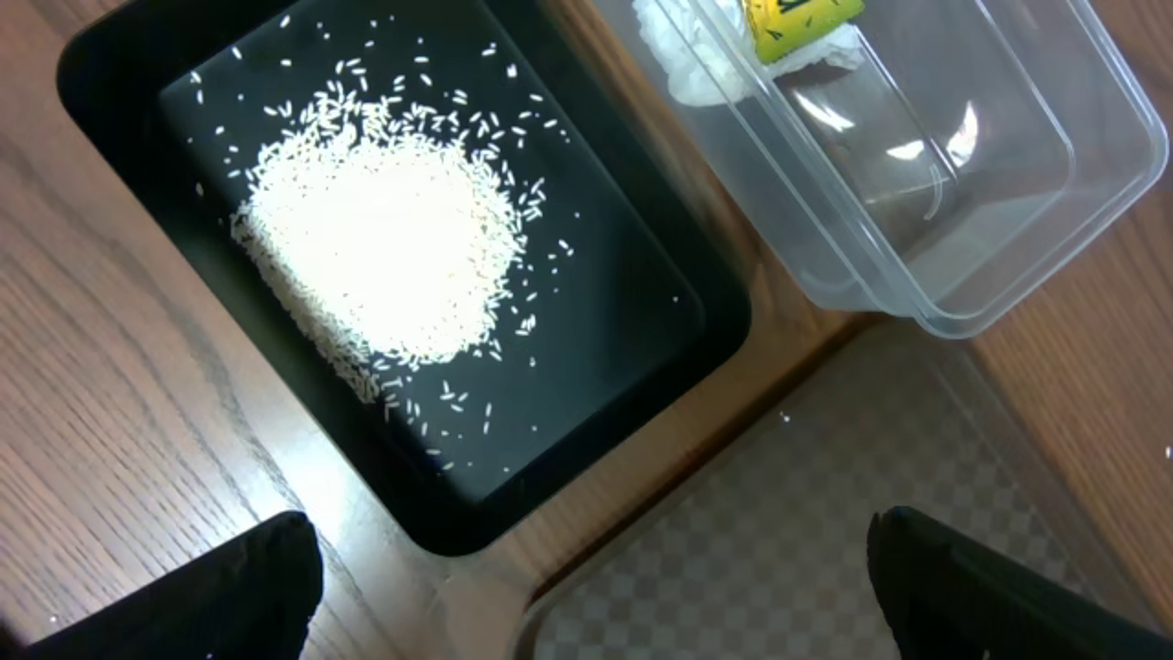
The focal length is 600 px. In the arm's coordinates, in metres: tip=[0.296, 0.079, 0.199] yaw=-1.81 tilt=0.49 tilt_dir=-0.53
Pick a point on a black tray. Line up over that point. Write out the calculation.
Black tray: pixel (646, 314)
Where the gripper would land: (527, 402)
Gap right in the image: about 0.061 m
Gap up in the image: about 0.045 m
Image right, in the arm's axes = (cos(yaw), sin(yaw)) = (cos(-1.81), sin(-1.81)) = (-0.237, -0.972)
Image up, in the arm's axes = (-sin(yaw), cos(yaw)) = (0.972, -0.237)
Move = gap right * image right + gap up * image up = 0.061 * (-0.237, -0.972) + 0.045 * (0.972, -0.237) = (0.029, -0.070) m
Target = tip + move = (0.296, 0.079) + (0.029, -0.070) = (0.325, 0.009) m
Length of the move = sqrt(0.029^2 + (-0.070)^2) = 0.076 m
Already lined up (within 0.02 m)? 0.076 >= 0.02, so no
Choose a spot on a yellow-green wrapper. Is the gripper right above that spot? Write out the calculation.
Yellow-green wrapper: pixel (789, 33)
Where the gripper would land: (527, 402)
Gap right in the image: about 0.117 m
Gap up in the image: about 0.174 m
Image right, in the arm's axes = (cos(yaw), sin(yaw)) = (cos(-1.81), sin(-1.81)) = (-0.237, -0.972)
Image up, in the arm's axes = (-sin(yaw), cos(yaw)) = (0.972, -0.237)
Move = gap right * image right + gap up * image up = 0.117 * (-0.237, -0.972) + 0.174 * (0.972, -0.237) = (0.141, -0.155) m
Target = tip + move = (0.296, 0.079) + (0.141, -0.155) = (0.437, -0.076) m
Length of the move = sqrt(0.141^2 + (-0.155)^2) = 0.210 m
Lined up (within 0.02 m)? 0.210 >= 0.02, so no
